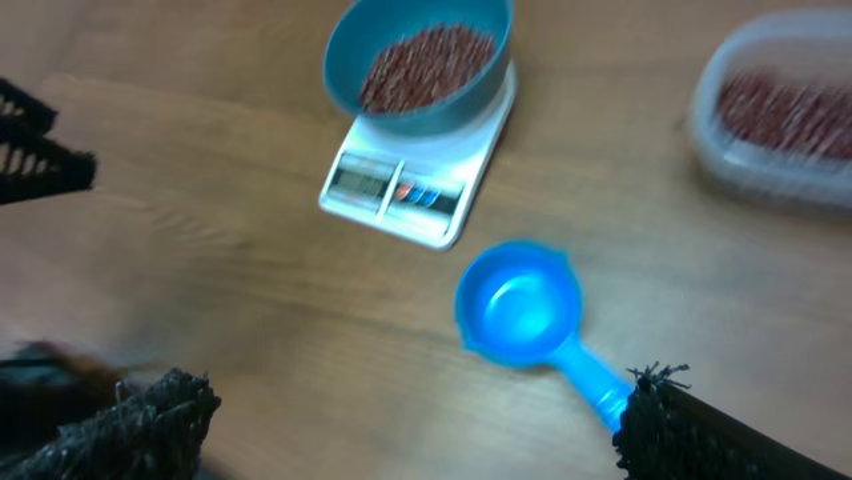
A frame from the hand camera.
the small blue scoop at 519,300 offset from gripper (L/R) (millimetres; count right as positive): +76
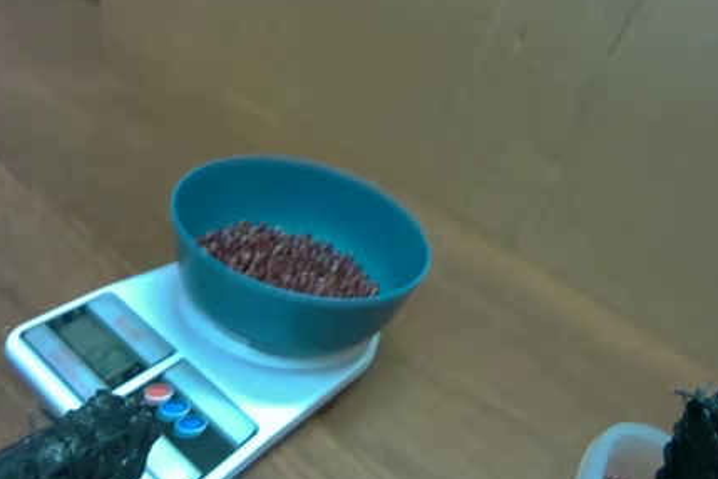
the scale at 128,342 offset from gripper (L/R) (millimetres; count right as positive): -174
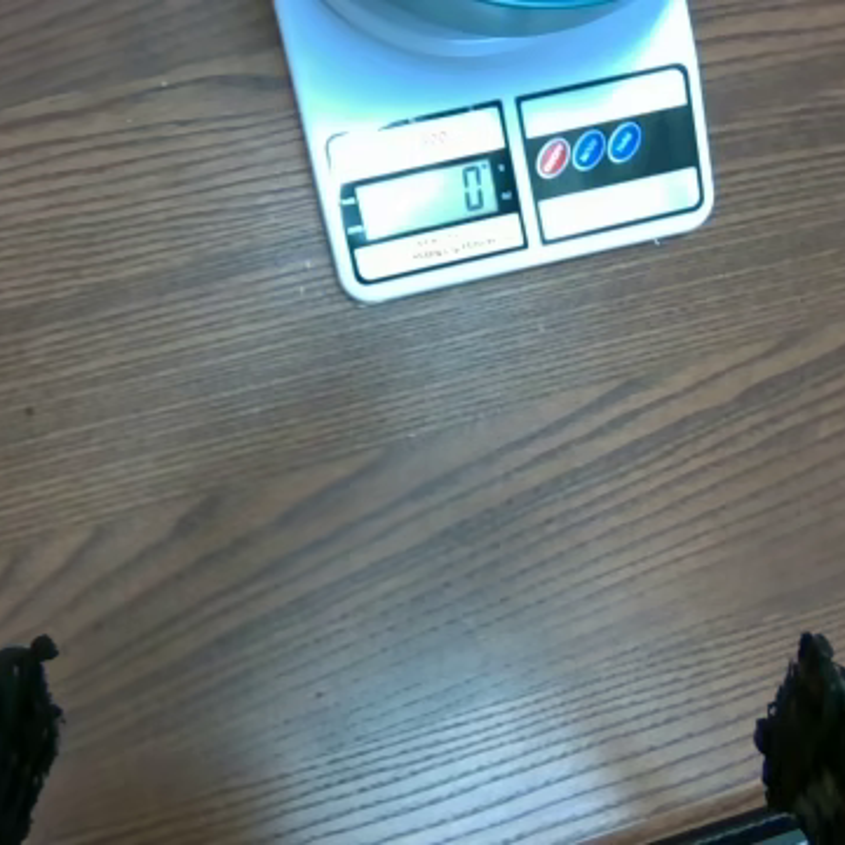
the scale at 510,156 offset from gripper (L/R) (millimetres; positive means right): +32
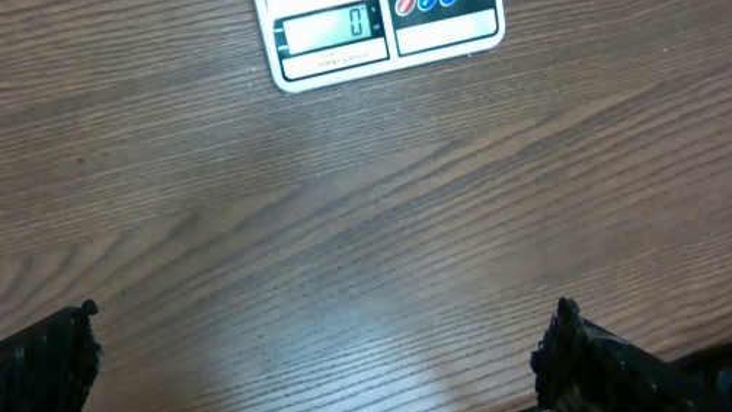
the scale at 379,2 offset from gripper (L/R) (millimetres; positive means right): +32
